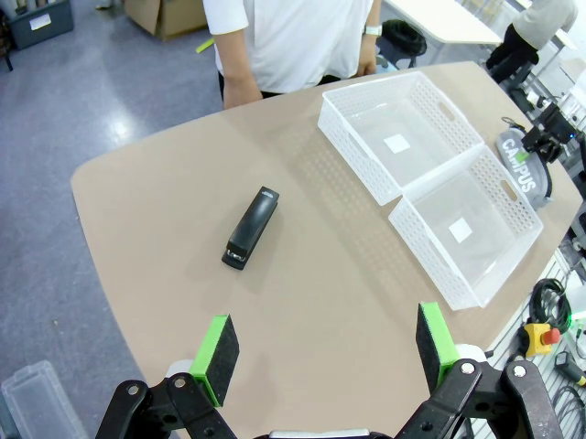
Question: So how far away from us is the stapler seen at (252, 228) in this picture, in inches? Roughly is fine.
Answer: 17 in

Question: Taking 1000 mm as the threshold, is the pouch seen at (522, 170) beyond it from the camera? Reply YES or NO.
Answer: NO

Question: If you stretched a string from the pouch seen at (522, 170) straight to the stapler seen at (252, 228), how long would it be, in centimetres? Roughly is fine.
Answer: 67 cm

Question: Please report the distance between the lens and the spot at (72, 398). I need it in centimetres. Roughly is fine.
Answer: 94 cm

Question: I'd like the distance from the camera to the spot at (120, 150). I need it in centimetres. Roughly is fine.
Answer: 48 cm

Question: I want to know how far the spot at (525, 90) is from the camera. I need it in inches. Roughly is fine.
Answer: 109 in

